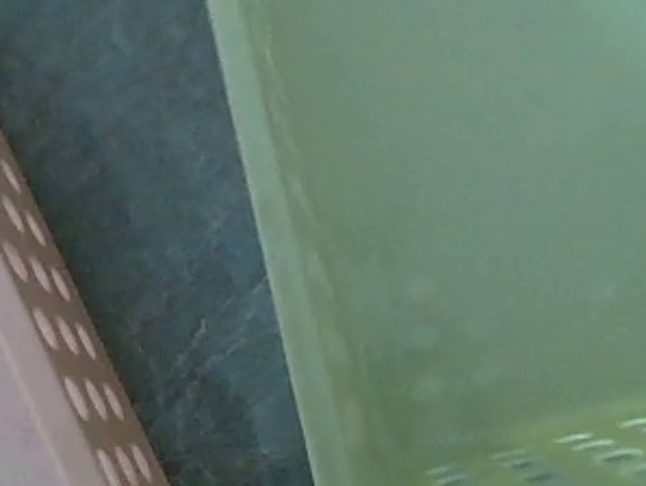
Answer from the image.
### how far apart the green basket at 629,83 and the spot at 436,324
Answer in cm. Reply in plain English.
It comes to 8.5 centimetres.

### Distance from the spot at 139,148 to the spot at 40,20 in cm? Reply in plain English.
approx 4.8 centimetres

### What's the z-distance of the green basket at 629,83 from the camera in cm? Reply in plain English.
The camera is 22.5 centimetres from the green basket at 629,83.

